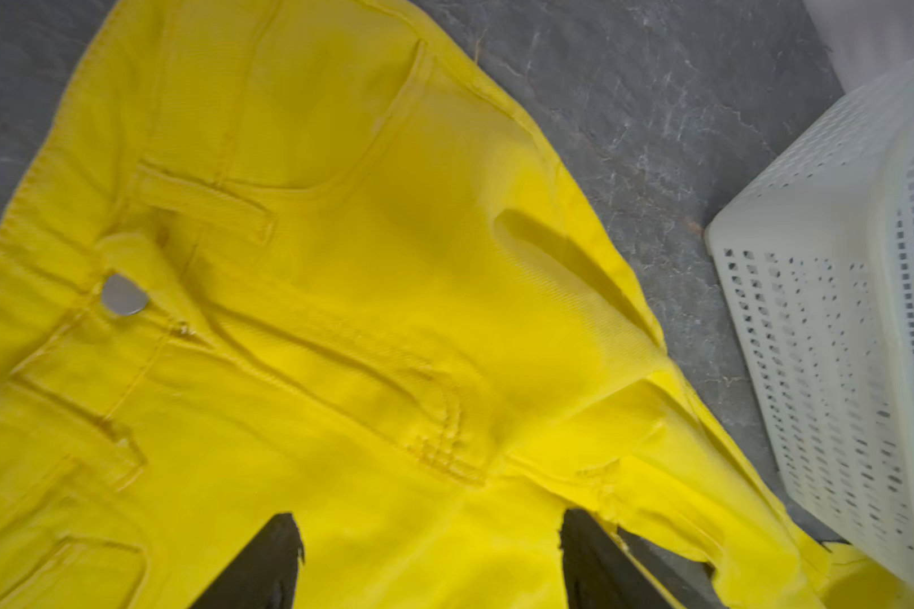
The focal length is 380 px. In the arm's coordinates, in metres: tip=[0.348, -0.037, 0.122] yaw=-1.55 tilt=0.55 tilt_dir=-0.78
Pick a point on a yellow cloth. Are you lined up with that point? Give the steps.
Yellow cloth: pixel (391, 363)
Going straight down, the gripper lands at: (344, 420)
Offset right in the picture ≈ 0.022 m
Offset up in the picture ≈ 0.024 m
Picture right, in the arm's axes = (cos(yaw), sin(yaw)) = (cos(-1.55), sin(-1.55)) = (0.021, -1.000)
Picture up, in the arm's axes = (-sin(yaw), cos(yaw)) = (1.000, 0.021)
Move = offset right · picture right + offset up · picture up = 0.022 · (0.021, -1.000) + 0.024 · (1.000, 0.021) = (0.024, -0.021) m
New position = tip + move = (0.348, -0.037) + (0.024, -0.021) = (0.372, -0.058) m
Length of the move = √(0.024² + (-0.021)²) = 0.032 m
Lined up (within 0.02 m)? 0.032 ≥ 0.02, so no
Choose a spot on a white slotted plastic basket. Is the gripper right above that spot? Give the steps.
White slotted plastic basket: pixel (835, 241)
Going straight down, the gripper lands at: (344, 420)
Offset right in the picture ≈ 0.236 m
Offset up in the picture ≈ 0.076 m
Picture right, in the arm's axes = (cos(yaw), sin(yaw)) = (cos(-1.55), sin(-1.55)) = (0.021, -1.000)
Picture up, in the arm's axes = (-sin(yaw), cos(yaw)) = (1.000, 0.021)
Move = offset right · picture right + offset up · picture up = 0.236 · (0.021, -1.000) + 0.076 · (1.000, 0.021) = (0.081, -0.234) m
New position = tip + move = (0.348, -0.037) + (0.081, -0.234) = (0.429, -0.271) m
Length of the move = √(0.081² + (-0.234)²) = 0.248 m
Lined up (within 0.02 m)? 0.248 ≥ 0.02, so no
